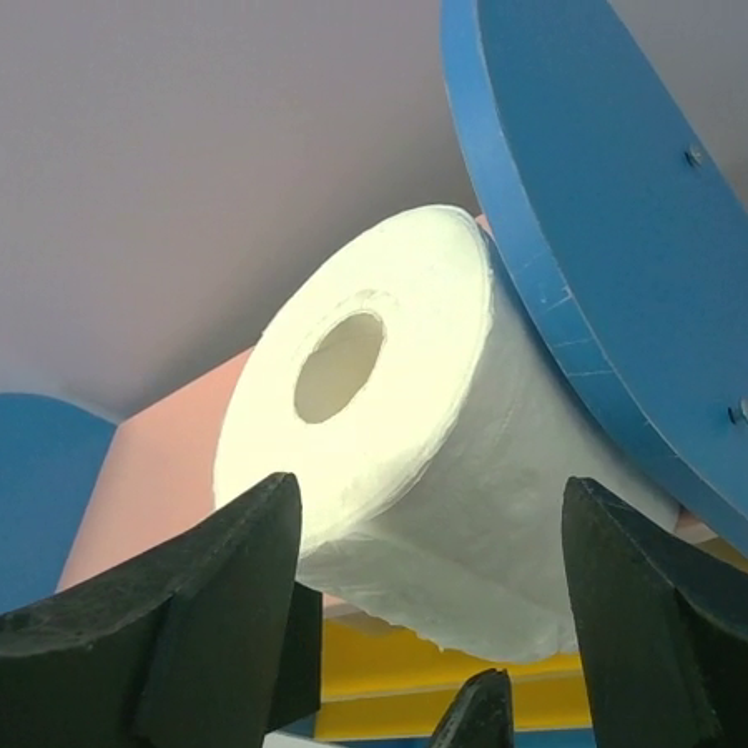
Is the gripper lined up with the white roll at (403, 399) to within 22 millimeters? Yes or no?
yes
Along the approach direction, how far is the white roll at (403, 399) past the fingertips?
2.8 centimeters.
